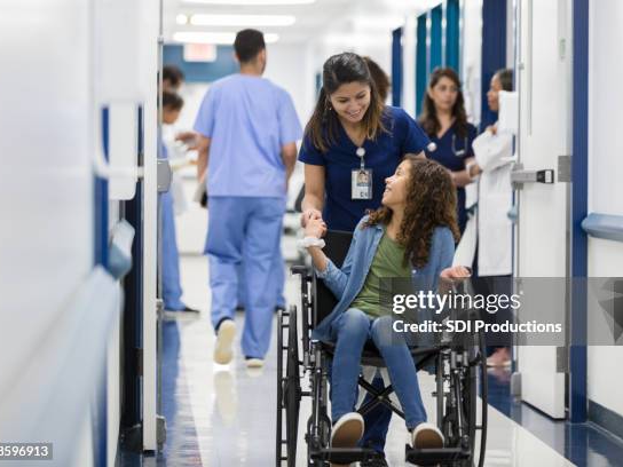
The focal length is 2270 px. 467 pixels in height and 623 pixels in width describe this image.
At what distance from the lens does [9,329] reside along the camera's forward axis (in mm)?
2472

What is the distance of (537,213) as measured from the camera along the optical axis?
923cm

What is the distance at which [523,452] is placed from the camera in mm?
7711

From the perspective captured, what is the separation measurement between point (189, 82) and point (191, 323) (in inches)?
685

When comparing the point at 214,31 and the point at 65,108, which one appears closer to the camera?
the point at 65,108

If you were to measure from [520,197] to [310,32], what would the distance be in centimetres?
2056

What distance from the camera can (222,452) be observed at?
7694 millimetres

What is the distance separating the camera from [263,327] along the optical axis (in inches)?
445

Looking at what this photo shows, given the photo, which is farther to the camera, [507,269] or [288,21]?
[288,21]

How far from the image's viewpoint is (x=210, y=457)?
297 inches

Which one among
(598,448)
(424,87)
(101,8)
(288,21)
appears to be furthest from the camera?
(288,21)

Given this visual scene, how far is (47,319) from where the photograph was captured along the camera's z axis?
123 inches

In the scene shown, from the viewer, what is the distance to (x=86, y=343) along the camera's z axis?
10.0 feet

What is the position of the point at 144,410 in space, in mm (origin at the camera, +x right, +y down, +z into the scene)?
(-548, 582, 7464)

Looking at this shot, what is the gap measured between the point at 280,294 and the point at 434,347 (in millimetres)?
8437

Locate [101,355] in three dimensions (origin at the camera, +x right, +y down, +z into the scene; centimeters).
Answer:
(-33, 19, 357)

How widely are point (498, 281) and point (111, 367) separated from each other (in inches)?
209

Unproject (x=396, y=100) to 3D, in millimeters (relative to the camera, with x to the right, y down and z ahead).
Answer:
(756, -1183, 20101)

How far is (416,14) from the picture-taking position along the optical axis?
1820cm

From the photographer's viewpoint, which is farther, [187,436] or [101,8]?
[187,436]

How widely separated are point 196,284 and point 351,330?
14200 mm

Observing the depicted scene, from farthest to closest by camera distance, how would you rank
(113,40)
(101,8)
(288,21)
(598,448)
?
(288,21)
(598,448)
(101,8)
(113,40)

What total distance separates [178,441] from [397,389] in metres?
2.21
